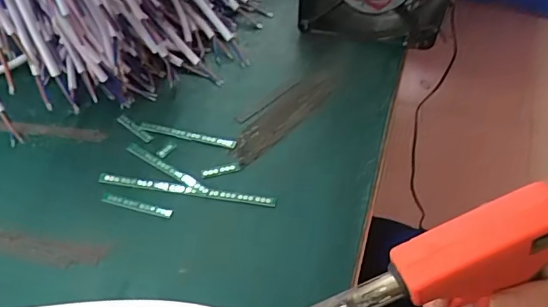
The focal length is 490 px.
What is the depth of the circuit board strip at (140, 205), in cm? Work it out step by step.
Endpoints: (102, 197), (172, 215)
True size: about 5.3 cm
Size in the image = sqrt((172 - 102)^2 + (215 - 197)^2) = 72 px
Distance = focal length * true size / size in the image = 490 * 5.3 / 72 = 36.1 cm
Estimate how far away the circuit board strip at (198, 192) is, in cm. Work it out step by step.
Endpoints: (98, 177), (275, 203)
True size: about 13.4 cm
Size in the image = sqrt((275 - 98)^2 + (203 - 177)^2) = 179 px
Distance = focal length * true size / size in the image = 490 * 13.4 / 179 = 36.7 cm
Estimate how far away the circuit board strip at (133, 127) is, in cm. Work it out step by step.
Endpoints: (118, 116), (150, 142)
True size: about 3.3 cm
Size in the image = sqrt((150 - 118)^2 + (142 - 116)^2) = 41 px
Distance = focal length * true size / size in the image = 490 * 3.3 / 41 = 39.4 cm
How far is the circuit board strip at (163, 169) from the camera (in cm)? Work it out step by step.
Endpoints: (128, 146), (206, 192)
True size: about 7.0 cm
Size in the image = sqrt((206 - 128)^2 + (192 - 146)^2) = 91 px
Distance = focal length * true size / size in the image = 490 * 7.0 / 91 = 37.7 cm
